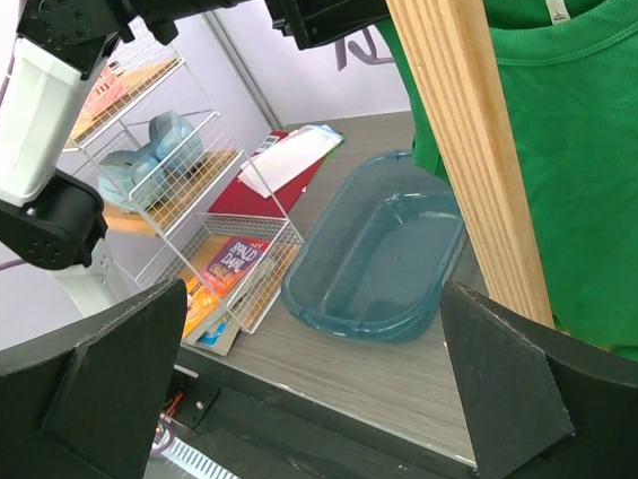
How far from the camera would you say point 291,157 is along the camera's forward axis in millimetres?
1094

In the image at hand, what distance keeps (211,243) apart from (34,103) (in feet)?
2.02

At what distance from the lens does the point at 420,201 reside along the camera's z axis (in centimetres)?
79.6

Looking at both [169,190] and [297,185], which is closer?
[169,190]

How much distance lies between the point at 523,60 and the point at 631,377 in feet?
0.87

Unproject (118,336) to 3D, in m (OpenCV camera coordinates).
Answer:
(-0.046, 0.022, 0.100)

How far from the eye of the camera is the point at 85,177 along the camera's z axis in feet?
2.71

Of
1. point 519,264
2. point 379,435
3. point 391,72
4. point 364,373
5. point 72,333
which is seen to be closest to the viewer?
point 72,333

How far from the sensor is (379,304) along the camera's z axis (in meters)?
0.69

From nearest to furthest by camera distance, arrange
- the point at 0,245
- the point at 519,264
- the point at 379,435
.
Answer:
the point at 519,264, the point at 379,435, the point at 0,245

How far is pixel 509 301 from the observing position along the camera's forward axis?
342 millimetres

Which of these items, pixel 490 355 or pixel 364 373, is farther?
pixel 364 373

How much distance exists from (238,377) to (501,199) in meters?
0.57

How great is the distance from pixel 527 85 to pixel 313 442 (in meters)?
0.49

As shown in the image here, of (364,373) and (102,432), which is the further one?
(364,373)

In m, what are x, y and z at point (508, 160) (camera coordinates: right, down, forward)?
(0.104, -0.043, 0.241)

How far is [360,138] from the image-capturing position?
1055 mm

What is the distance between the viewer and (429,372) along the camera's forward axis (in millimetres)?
572

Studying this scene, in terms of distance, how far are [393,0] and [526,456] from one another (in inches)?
8.00

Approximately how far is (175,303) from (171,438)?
2.080 feet

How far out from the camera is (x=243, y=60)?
1165mm

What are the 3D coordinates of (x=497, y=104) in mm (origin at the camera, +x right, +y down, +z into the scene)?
(90, -68, 220)

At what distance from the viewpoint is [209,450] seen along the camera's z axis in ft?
2.08
